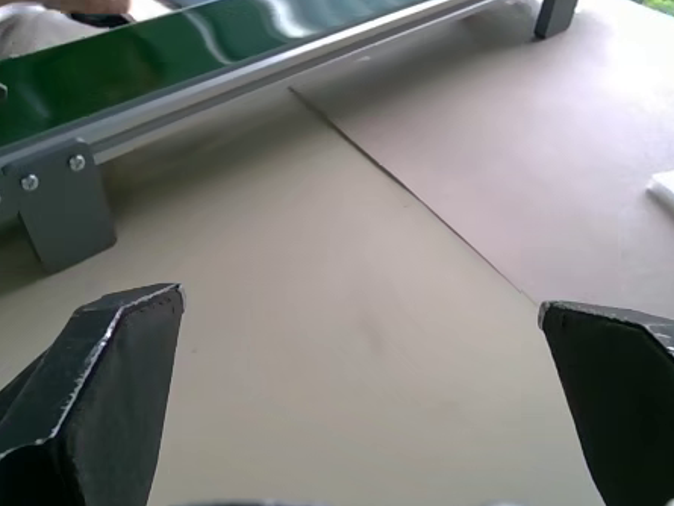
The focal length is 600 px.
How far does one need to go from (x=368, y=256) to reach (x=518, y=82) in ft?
0.776

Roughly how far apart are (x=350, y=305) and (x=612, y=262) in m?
0.149

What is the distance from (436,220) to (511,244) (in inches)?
1.67

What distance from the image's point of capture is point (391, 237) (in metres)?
0.325

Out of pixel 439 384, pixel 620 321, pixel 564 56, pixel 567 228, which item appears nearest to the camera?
pixel 620 321

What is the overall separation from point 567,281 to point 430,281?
0.073 m

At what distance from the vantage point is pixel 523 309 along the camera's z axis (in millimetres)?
291

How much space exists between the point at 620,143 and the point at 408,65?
0.162 meters

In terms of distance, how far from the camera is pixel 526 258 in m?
0.324

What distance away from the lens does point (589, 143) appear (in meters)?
0.409

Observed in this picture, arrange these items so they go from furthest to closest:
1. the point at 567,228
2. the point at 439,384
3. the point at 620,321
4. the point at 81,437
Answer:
the point at 567,228, the point at 439,384, the point at 620,321, the point at 81,437

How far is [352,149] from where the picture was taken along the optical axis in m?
0.383

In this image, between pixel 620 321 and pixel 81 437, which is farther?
pixel 620 321

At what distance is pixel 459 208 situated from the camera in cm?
35.2

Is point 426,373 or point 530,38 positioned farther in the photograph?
point 530,38

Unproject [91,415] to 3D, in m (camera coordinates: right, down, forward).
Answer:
(-0.026, 0.017, 0.061)

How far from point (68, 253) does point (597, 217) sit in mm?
288

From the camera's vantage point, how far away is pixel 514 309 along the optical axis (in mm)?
291

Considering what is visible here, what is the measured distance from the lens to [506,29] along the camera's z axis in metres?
0.524

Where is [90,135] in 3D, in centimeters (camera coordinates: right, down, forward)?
(-10.8, -5.1, 26.1)

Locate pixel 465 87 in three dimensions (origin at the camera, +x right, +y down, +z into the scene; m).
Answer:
(0.096, -0.123, 0.454)

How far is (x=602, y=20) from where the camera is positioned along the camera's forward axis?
54.4 cm

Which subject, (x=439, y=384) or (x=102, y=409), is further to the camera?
(x=439, y=384)
